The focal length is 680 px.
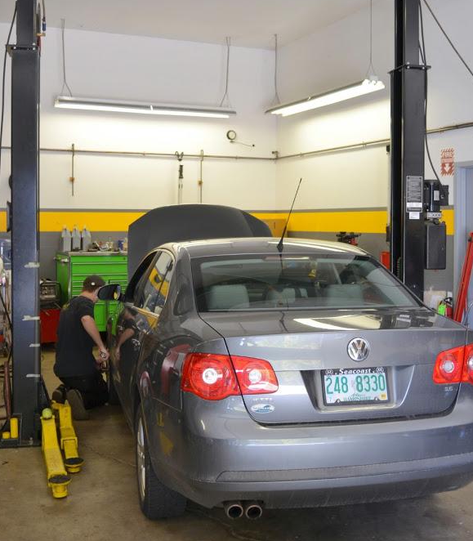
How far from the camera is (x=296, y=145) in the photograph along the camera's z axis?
10232mm

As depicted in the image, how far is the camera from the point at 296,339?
8.52 ft

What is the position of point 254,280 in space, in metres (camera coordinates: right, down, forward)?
(0.09, 0.05, 3.23)

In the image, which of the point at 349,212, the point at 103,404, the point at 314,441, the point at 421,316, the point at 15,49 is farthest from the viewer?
the point at 349,212

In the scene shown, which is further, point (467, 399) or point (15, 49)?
point (15, 49)

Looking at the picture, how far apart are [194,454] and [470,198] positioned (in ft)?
16.9

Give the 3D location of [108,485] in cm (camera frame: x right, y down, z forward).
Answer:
(-71, 119, 383)

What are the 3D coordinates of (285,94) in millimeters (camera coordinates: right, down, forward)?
(750, -2693, 10391)

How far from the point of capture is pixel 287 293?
3.18 metres

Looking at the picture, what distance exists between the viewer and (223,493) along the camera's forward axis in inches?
99.2

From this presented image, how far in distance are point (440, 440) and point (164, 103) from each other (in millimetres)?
7936

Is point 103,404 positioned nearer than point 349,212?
Yes

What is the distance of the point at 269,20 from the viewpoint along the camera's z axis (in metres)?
9.03

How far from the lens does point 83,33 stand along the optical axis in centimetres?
963

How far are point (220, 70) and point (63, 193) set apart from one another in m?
3.03

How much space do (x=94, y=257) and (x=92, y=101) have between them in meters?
2.14

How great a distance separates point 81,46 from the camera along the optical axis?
9.63 metres

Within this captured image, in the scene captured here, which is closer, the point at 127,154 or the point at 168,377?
the point at 168,377

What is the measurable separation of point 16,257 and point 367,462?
9.65ft

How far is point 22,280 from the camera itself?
460 centimetres

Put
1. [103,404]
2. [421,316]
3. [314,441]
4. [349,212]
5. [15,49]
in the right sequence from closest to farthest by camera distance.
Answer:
[314,441] → [421,316] → [15,49] → [103,404] → [349,212]

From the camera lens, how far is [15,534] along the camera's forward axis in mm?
3183

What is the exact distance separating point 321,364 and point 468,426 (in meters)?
0.68
